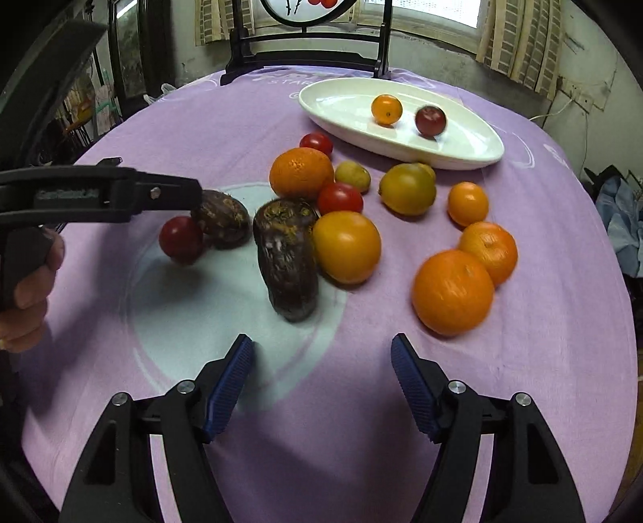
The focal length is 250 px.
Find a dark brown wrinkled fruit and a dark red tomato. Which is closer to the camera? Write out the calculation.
Dark brown wrinkled fruit: at (282, 225), depth ≈ 11.0 cm
Dark red tomato: at (336, 196), depth ≈ 14.6 cm
Comparison: 11.0 < 14.6
Closer: dark brown wrinkled fruit
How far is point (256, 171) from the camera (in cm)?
19.9
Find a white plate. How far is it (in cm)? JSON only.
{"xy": [338, 104], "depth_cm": 27.3}
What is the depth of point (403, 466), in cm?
8.7
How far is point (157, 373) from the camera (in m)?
0.107
